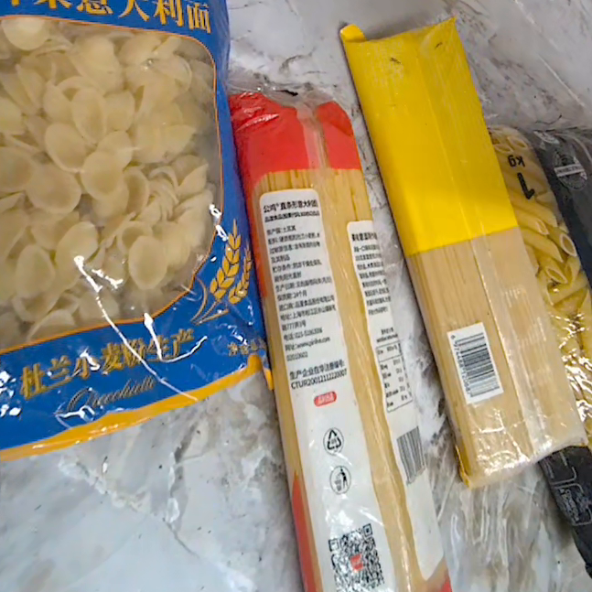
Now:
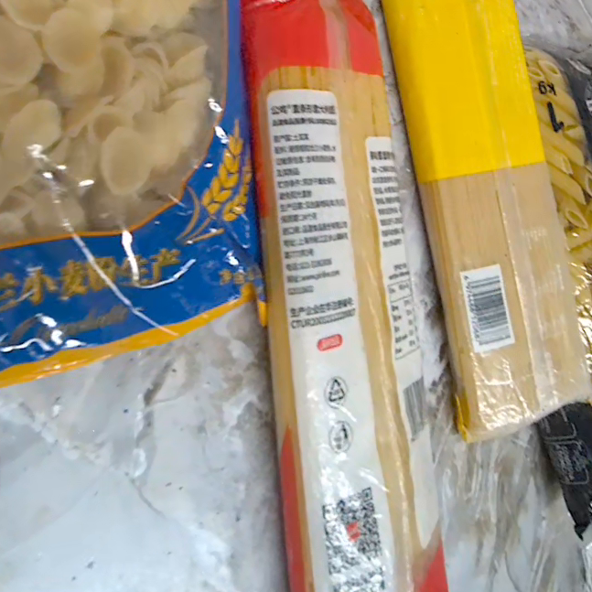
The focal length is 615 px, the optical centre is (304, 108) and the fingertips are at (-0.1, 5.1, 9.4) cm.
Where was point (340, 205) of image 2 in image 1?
[327, 282]
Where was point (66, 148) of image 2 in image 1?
[102, 257]
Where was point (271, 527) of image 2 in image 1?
[290, 566]
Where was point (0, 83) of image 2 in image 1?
[52, 213]
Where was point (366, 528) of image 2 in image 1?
[368, 559]
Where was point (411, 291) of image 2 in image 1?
[401, 353]
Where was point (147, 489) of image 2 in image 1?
[181, 532]
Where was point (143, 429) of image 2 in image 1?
[175, 482]
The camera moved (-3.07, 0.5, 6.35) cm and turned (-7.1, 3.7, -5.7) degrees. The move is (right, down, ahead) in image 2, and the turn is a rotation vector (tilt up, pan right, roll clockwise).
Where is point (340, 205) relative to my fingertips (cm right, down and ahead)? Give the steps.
In image 1: (327, 282)
Lens distortion: small
Corrected for the turn = (327, 282) rotated by (7.1, -3.7, 5.7) degrees = (274, 202)
Parallax in x = 274 − 340 = -66 px
Pixels from centre = 274 − 304 = -30 px
Depth = (focal length × move right − pixels from centre × move ahead) / parallax = (615 × (-3.07) − (-30) × 6.35) / (-66) = (-1888.05 − (-190.5)) / (-66) = -1697.55 / (-66) = 25.7 cm
Right of the camera ≈ 1.5 cm
Down from the camera ≈ 3.8 cm
From the fingertips = (right, down, depth) − fingertips = (1.5, 3.8, 25.7) − (-0.1, 5.1, 9.4) = (1.6, -1.3, 16.3) cm
Between the fingers? no
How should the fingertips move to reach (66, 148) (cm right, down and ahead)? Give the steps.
In image 1: (102, 257)
Lens distortion: small, but non-square pixels can throw off triangulation
Estimated depth ≈ 19.4 cm
Right of the camera = (x − centre x) × depth / focal length = (66 − 304) × 19.4 / 615 = -7.5 cm
Down from the camera = (y − centre y) × depth / focal length = (148 − 108) × 19.4 / 615 = 1.3 cm
From the fingertips = (right, down, depth) − fingertips = (-7.5, 1.3, 19.4) − (-0.1, 5.1, 9.4) = (-7.4, -3.8, 10.0) cm
Between the fingers? no
